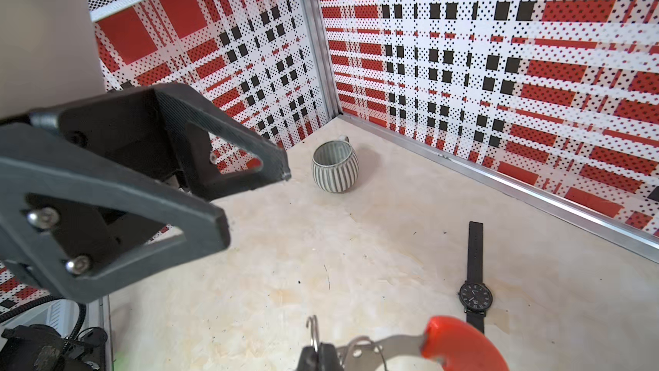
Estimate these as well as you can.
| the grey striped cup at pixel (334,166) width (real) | 9.6 centimetres |
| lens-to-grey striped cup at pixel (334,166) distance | 50.8 centimetres |
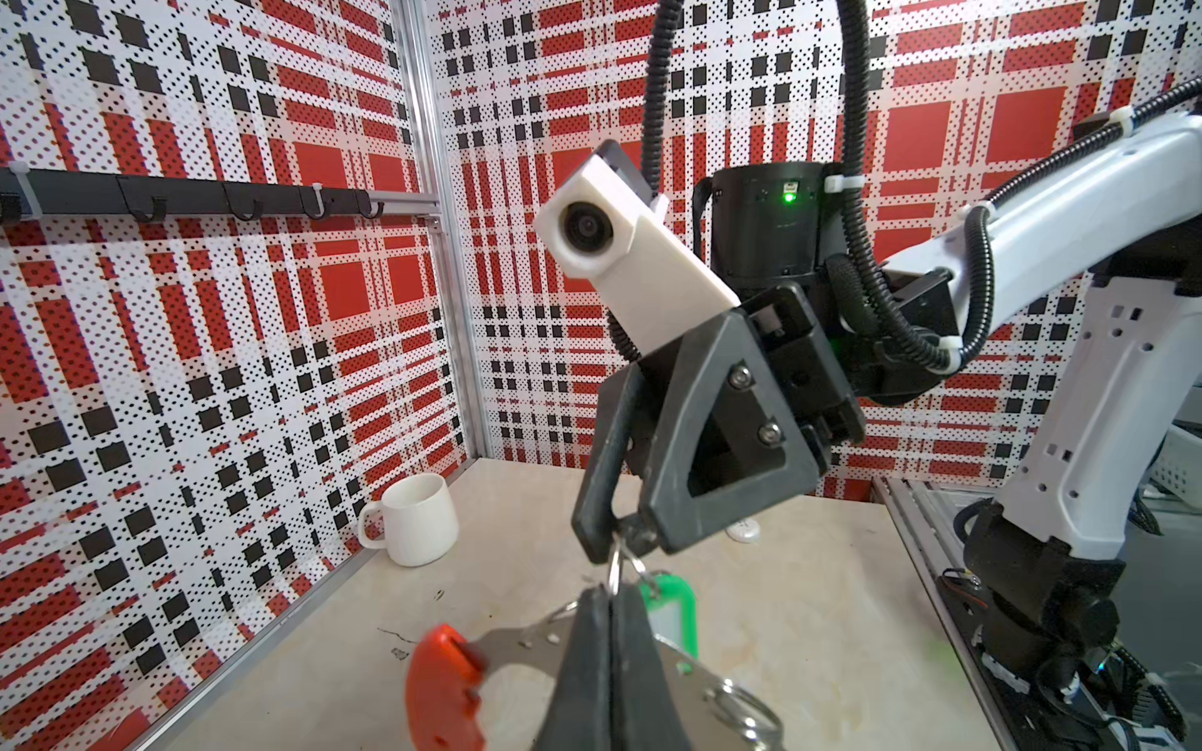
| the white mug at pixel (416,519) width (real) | 14.2 centimetres |
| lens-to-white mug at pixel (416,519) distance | 55.5 centimetres |
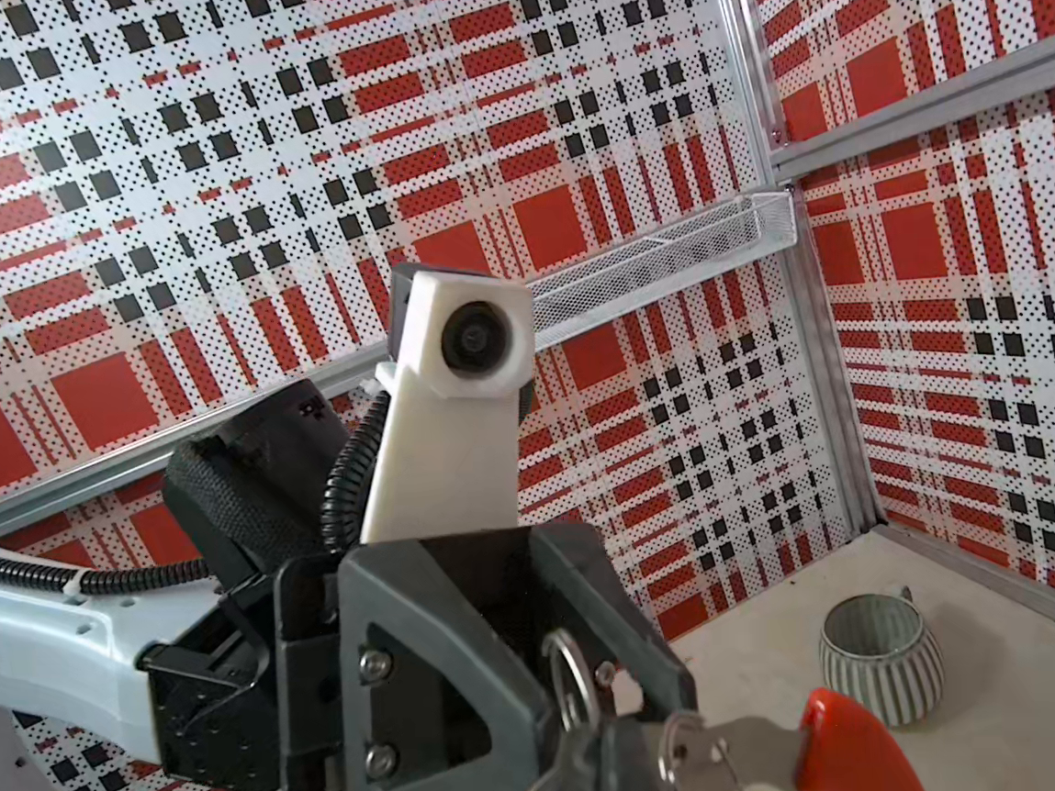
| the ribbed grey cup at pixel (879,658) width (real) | 9.7 centimetres |
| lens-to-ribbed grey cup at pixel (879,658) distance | 50.6 centimetres |
